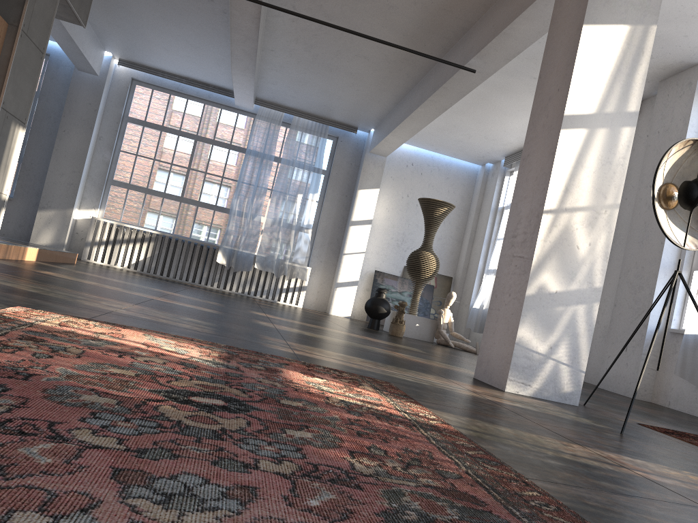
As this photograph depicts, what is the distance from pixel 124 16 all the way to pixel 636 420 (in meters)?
9.37

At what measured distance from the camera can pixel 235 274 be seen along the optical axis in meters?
12.2

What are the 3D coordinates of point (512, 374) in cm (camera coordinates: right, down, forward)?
(97, 70, 423)

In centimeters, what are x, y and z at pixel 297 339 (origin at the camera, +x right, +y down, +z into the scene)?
(-59, 50, 464)

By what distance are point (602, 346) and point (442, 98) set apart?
4.07 metres

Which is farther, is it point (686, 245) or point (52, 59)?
point (52, 59)

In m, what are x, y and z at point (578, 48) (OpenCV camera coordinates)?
(1.46, -1.63, 4.34)

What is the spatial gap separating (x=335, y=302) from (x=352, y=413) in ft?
34.6

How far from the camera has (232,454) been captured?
4.22ft

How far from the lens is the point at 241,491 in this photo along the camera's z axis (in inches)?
42.8

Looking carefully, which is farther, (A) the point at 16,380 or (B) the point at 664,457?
(B) the point at 664,457

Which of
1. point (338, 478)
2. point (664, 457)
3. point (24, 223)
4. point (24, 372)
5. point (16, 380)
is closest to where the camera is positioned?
point (338, 478)

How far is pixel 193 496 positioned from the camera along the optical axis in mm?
1007

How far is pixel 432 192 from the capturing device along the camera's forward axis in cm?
1345

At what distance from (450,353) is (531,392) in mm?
3349

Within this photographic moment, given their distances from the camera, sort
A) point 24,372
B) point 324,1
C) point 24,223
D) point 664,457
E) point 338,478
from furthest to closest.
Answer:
point 24,223, point 324,1, point 664,457, point 24,372, point 338,478

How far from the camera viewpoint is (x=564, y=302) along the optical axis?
14.2ft

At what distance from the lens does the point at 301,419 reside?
5.85 feet

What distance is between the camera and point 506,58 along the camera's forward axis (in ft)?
22.7

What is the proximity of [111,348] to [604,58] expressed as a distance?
3.89 metres

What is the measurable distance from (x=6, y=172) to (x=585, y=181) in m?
5.10

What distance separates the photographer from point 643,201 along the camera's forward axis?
7.45 metres

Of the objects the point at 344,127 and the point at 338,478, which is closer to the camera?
the point at 338,478
